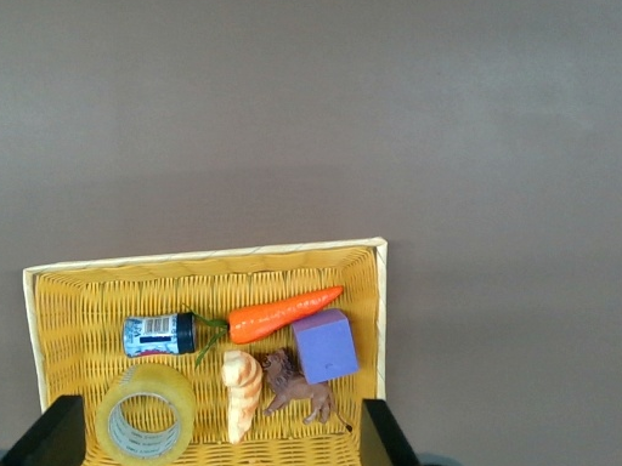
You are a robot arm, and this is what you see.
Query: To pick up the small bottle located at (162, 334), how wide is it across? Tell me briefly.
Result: 4.0 cm, roughly.
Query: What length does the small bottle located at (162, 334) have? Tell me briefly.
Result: Maybe 7.9 cm.
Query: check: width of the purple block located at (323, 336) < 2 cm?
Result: no
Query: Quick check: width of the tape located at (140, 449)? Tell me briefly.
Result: Close to 10.8 cm.
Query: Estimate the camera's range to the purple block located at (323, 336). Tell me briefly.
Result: Roughly 51.3 cm.
